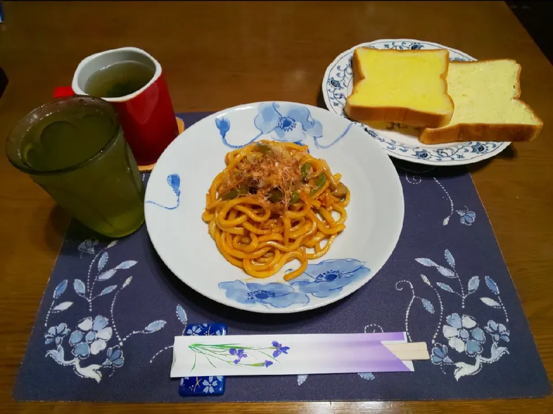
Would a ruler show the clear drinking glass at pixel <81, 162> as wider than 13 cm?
No
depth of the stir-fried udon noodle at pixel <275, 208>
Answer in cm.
40.0 cm
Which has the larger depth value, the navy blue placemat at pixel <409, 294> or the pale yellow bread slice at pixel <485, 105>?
The pale yellow bread slice
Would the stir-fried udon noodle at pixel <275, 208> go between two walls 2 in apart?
No
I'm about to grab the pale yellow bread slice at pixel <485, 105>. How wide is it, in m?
0.112 m
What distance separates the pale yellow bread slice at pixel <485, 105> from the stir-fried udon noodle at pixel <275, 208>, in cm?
26.6 cm
